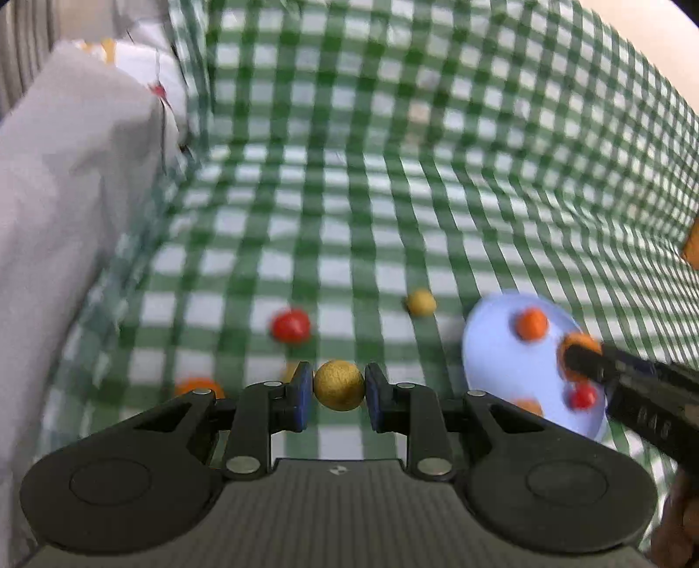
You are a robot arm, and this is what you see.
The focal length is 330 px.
<question>Give me the range from the camera to the yellow fruit at (421, 302). (Unit: m)</question>
<answer>0.317 meters</answer>
<question>Which of the checked cloth at (393, 152) and the plate at (498, 362) is the camera farther from?</question>
<answer>The checked cloth</answer>
<question>Work out how far the yellow-gold round fruit at (339, 384) is from the camera's viewpoint. (Unit: m)</question>
<answer>0.137 meters</answer>
<question>From this vantage point, how far off is the small red fruit at (583, 396)? (Unit: m)</question>
<answer>0.258 meters</answer>
<question>need distance the checked cloth at (393, 152) to the plate at (498, 362)
(Unit: m)</question>
<answer>0.365 meters</answer>
<question>i need the depth for the point at (198, 289)
(Unit: m)</question>
<answer>0.288 meters</answer>
<question>What distance separates the point at (414, 119) from the camera? (Unit: m)</question>
<answer>0.455 meters</answer>
